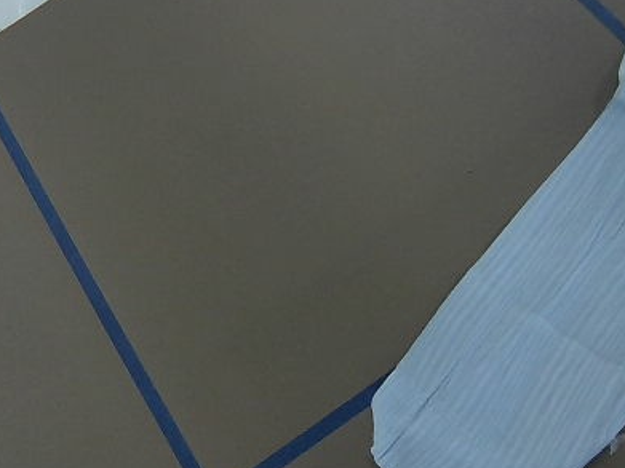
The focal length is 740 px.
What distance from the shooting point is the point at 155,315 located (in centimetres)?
50.3

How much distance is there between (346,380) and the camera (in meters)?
0.476

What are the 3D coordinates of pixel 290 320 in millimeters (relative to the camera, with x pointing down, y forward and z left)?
(56, 491, 15)

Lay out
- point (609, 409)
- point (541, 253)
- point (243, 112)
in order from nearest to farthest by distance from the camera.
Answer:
1. point (609, 409)
2. point (541, 253)
3. point (243, 112)

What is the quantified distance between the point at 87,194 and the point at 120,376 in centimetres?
13.5

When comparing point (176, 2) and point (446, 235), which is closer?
point (446, 235)

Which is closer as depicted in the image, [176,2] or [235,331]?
[235,331]

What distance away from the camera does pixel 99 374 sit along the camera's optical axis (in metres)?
0.497

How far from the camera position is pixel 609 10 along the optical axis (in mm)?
522

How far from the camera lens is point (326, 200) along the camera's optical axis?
510 millimetres

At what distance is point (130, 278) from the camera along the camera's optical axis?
0.513 m

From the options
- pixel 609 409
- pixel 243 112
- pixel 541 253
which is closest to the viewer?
pixel 609 409

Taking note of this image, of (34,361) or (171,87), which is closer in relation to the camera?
(34,361)

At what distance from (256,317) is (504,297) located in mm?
159

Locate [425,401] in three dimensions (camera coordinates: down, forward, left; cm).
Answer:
(10.2, 46.4, -6.9)

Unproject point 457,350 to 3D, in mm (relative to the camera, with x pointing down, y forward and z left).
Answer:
(72, 471, -90)

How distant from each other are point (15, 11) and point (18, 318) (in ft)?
1.159

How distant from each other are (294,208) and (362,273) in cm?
6.5

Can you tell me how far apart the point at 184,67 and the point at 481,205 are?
241 mm

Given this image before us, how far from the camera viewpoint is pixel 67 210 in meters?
0.533

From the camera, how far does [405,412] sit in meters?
0.462

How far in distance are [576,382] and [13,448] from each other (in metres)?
0.359

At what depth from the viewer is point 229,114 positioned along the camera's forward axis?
53.8cm
